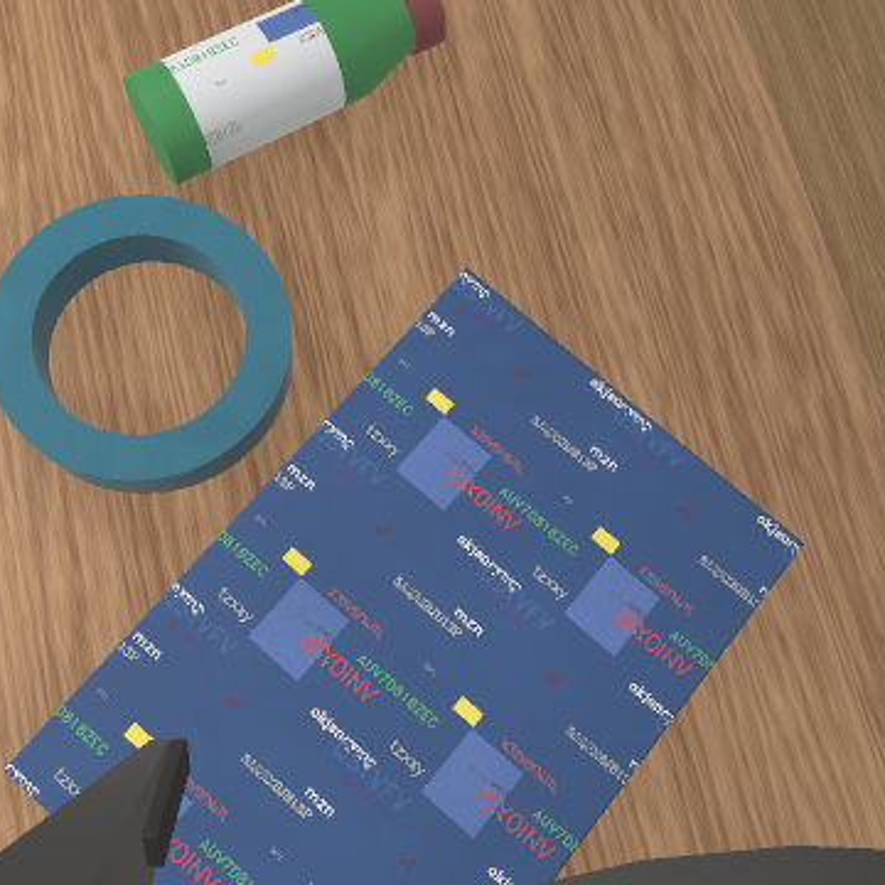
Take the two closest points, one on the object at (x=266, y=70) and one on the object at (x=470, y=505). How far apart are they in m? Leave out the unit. 0.097
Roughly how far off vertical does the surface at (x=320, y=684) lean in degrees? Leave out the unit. 90
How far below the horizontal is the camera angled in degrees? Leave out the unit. 75
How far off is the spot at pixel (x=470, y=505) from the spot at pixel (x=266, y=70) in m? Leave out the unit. 0.182
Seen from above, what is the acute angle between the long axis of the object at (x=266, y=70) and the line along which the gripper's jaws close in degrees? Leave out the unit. 28
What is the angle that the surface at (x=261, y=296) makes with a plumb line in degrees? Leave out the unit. 90
